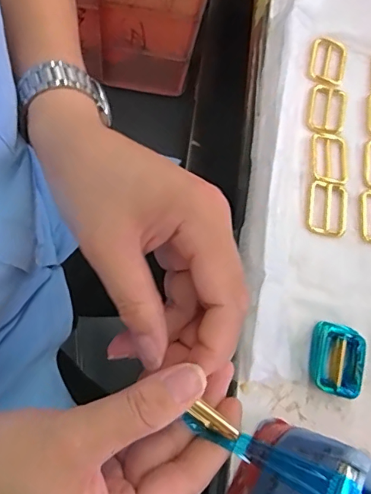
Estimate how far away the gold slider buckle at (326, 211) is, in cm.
36.1
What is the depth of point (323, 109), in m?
0.388
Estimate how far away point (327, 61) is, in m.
0.401
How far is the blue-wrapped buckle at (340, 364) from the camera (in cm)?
31.7
